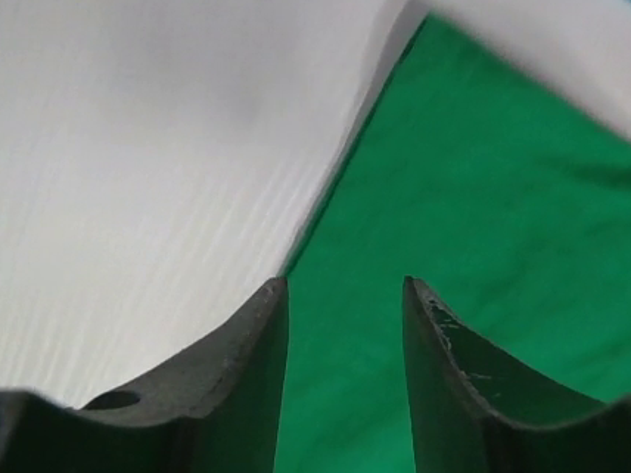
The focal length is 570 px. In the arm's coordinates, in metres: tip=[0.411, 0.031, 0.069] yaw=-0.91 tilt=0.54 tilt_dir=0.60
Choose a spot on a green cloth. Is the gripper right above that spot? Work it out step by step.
Green cloth: pixel (619, 280)
Spot straight below the gripper: (342, 230)
Gap right in the picture ≈ 0.102 m
Gap up in the picture ≈ -0.021 m
Picture right, in the arm's axes = (cos(yaw), sin(yaw)) = (cos(-0.91), sin(-0.91)) = (0.614, -0.790)
Picture up, in the arm's axes = (-sin(yaw), cos(yaw)) = (0.790, 0.614)
Move = gap right * picture right + gap up * picture up = 0.102 * (0.614, -0.790) + (-0.021) * (0.790, 0.614) = (0.046, -0.093) m
Goal = tip + move = (0.411, 0.031) + (0.046, -0.093) = (0.457, -0.062) m
Distance to move = sqrt(0.046^2 + (-0.093)^2) = 0.104 m
Lined up (within 0.02 m)? 0.104 >= 0.02, so no
